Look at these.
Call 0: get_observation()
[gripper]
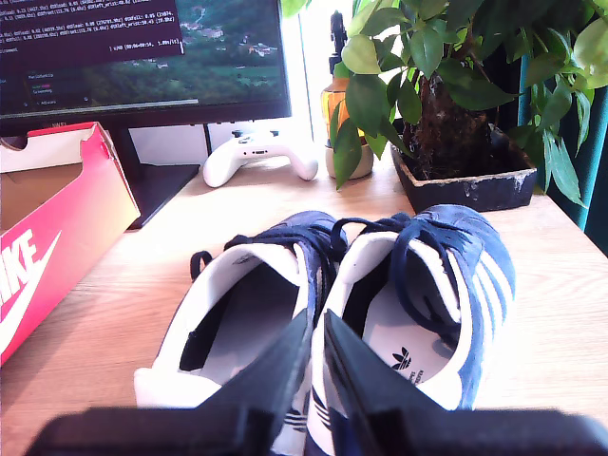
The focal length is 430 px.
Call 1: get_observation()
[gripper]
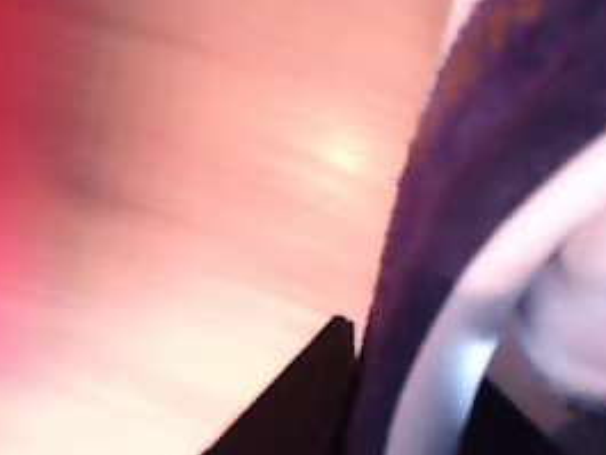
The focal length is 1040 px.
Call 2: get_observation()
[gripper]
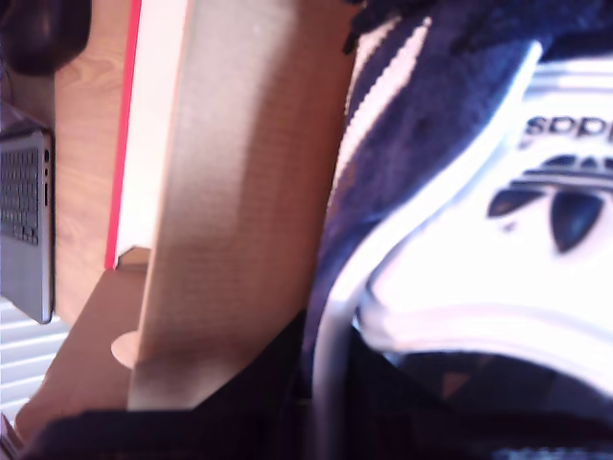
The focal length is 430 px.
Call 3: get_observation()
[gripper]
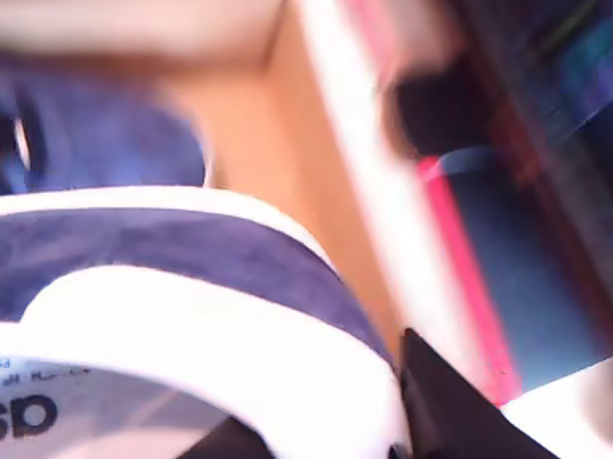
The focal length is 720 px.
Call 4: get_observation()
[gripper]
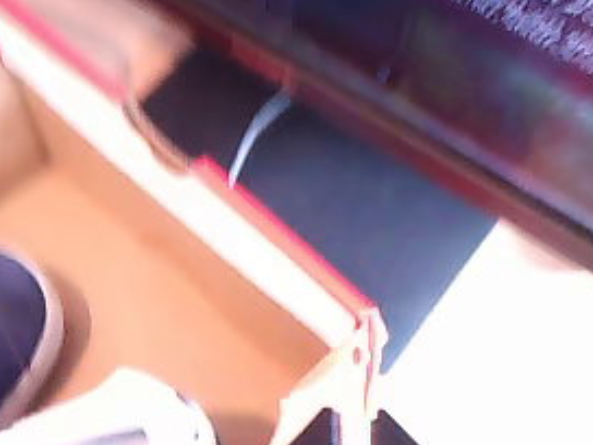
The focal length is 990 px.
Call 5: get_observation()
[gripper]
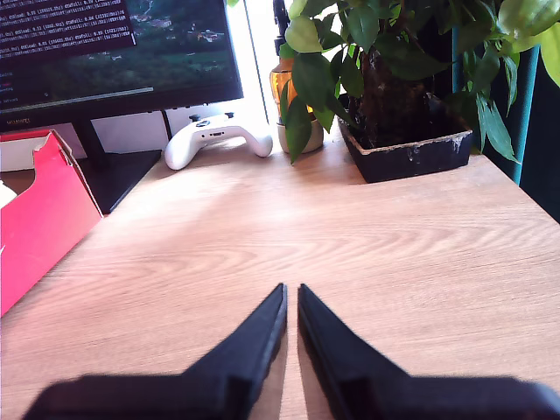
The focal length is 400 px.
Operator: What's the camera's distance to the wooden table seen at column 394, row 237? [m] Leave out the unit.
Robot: 0.357
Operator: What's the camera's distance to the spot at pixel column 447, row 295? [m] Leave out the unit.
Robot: 0.290
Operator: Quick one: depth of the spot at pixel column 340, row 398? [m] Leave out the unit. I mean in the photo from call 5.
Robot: 0.072
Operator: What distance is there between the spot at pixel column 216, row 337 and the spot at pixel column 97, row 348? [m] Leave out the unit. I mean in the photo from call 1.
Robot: 0.030
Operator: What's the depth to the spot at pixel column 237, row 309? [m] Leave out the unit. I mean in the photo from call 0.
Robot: 0.313
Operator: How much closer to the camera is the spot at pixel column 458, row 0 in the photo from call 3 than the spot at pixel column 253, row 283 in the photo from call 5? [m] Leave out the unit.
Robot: 0.049
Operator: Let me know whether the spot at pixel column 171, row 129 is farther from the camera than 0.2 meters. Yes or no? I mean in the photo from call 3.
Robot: yes
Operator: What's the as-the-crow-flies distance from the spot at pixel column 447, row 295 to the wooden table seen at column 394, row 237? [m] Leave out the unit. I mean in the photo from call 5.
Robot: 0.079
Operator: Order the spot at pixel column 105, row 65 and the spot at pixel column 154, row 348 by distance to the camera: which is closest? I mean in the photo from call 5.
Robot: spot at pixel column 154, row 348
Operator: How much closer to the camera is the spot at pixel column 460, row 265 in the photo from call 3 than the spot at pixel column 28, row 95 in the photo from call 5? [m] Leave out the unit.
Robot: 0.218
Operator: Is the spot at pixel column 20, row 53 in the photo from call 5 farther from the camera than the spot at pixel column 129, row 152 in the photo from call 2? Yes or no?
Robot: yes
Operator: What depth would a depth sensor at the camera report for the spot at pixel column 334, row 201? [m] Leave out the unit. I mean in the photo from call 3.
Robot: 0.314
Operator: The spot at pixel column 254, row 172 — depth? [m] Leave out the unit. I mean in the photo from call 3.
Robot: 0.351
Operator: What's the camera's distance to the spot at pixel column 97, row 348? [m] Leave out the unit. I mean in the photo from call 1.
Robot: 0.241
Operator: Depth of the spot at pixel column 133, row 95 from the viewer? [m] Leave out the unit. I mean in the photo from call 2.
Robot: 0.319
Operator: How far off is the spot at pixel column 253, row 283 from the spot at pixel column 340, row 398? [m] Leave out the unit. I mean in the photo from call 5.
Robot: 0.269
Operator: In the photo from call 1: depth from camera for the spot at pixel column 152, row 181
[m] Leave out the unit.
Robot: 0.225
